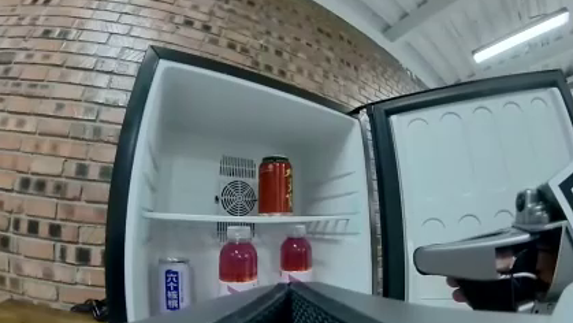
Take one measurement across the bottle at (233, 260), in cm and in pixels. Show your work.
Actual size ≈ 5.9 cm
Edge pixels: (219, 260), (256, 260)
Apparent size = 256 - 219 = 37 px
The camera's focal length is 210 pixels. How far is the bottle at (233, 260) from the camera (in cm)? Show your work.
Depth = focal length · actual size / apparent size = 210 · 5.9 / 37 = 33.5 cm
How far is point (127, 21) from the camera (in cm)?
55.4
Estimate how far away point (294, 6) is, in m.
1.036
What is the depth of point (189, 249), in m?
0.388
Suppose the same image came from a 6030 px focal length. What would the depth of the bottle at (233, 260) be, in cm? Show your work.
Depth = focal length · actual size / apparent size = 6030 · 5.9 / 37 = 961.5 cm
